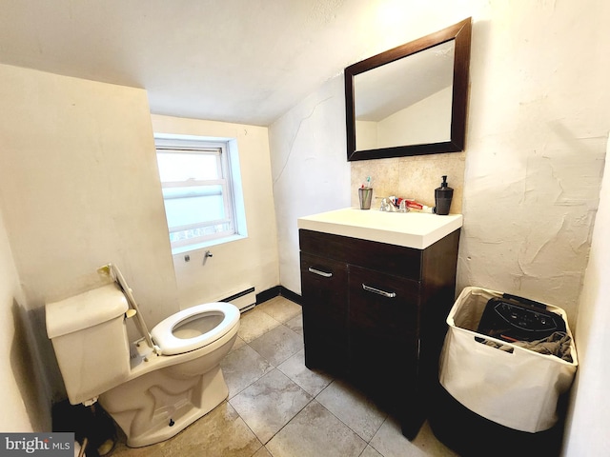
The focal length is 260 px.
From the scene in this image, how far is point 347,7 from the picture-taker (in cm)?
110

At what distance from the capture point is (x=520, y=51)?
1004mm

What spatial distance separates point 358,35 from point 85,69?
1.27 m

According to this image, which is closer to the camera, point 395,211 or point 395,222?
point 395,222

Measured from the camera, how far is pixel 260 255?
225cm

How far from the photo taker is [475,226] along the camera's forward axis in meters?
1.23

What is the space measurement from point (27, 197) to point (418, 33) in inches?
75.4

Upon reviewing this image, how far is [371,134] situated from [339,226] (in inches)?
27.2

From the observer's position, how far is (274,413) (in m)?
1.26

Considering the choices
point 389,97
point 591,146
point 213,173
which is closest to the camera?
point 591,146

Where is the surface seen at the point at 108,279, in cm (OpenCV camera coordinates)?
(-84, 22, 110)

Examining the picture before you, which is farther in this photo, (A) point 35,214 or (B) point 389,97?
(B) point 389,97

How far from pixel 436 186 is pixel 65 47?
5.59 ft

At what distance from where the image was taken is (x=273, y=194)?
2.25 m

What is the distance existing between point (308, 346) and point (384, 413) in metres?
0.49

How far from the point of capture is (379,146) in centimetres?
147

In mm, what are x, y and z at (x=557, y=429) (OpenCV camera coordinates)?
(858, 686, 874)

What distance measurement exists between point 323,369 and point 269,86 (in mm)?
1732

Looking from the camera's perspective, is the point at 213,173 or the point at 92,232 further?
the point at 213,173

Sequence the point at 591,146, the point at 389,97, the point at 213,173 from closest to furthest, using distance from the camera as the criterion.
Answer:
the point at 591,146 → the point at 389,97 → the point at 213,173

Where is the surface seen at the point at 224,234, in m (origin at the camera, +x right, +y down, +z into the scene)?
(-0.69, 0.05, 2.19)

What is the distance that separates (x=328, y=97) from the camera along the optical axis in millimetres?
1654

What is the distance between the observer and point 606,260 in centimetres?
68
